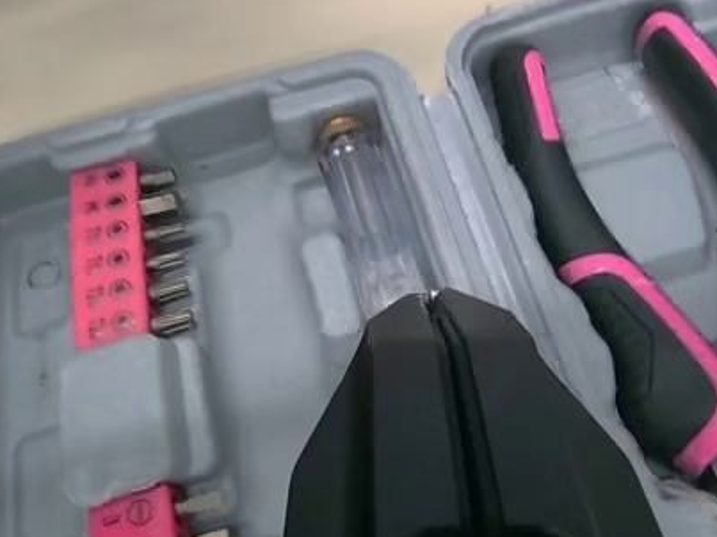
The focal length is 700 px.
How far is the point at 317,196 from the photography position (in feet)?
0.539

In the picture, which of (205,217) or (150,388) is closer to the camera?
(150,388)

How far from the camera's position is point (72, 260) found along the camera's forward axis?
0.156 metres

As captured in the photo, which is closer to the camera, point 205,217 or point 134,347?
point 134,347

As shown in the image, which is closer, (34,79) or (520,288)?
(520,288)

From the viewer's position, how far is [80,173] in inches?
6.55

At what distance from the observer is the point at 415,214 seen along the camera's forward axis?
6.05 inches

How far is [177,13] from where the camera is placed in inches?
8.27

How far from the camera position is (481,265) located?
143 mm

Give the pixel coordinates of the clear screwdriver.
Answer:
(369, 221)

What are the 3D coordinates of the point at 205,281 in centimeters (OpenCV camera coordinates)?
(-3.5, 0.3, 15.8)

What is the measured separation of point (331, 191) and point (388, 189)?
14 mm

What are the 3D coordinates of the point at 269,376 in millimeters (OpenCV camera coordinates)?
(-18, 22, 145)

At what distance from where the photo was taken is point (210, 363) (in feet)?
0.486

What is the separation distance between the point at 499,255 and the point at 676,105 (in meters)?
0.061

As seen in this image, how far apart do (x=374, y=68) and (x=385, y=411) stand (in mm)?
115

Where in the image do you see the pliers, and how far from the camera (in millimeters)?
[600,283], 139 millimeters

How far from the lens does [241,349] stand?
0.489ft
